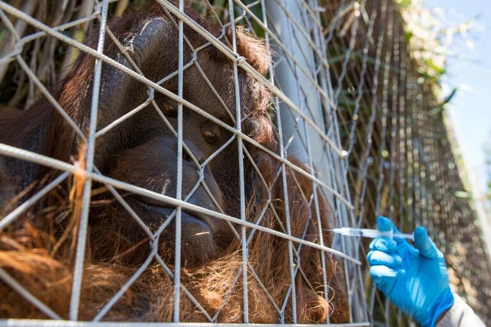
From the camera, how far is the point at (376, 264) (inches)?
The camera is 34.6 inches from the point at (376, 264).
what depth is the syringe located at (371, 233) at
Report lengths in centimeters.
The depth is 88.1 centimeters.
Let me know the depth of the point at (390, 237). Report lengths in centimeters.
Depth: 88.7 centimeters.
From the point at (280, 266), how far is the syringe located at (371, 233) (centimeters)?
Roughly 16.7 centimeters.
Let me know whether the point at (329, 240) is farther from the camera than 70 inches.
no
